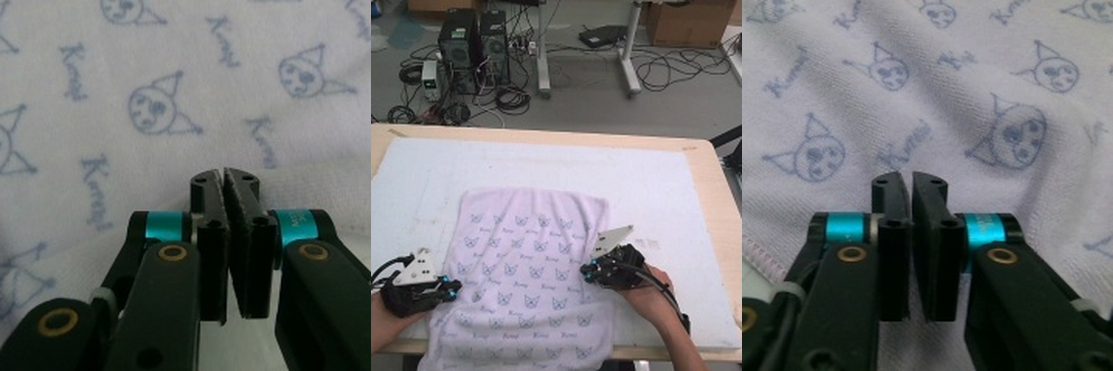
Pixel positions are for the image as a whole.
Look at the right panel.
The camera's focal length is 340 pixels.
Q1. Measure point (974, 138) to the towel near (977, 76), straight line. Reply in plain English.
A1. It comes to 3.1 cm.

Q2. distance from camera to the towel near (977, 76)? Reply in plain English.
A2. Somewhere near 13.4 cm.

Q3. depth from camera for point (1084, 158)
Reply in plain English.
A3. That's 11.3 cm.

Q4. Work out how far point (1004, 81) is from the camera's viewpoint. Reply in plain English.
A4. Looks like 13.4 cm.

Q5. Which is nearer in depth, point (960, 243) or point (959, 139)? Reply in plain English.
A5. Going with point (960, 243).

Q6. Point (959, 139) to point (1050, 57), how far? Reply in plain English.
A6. That's roughly 7.2 cm.

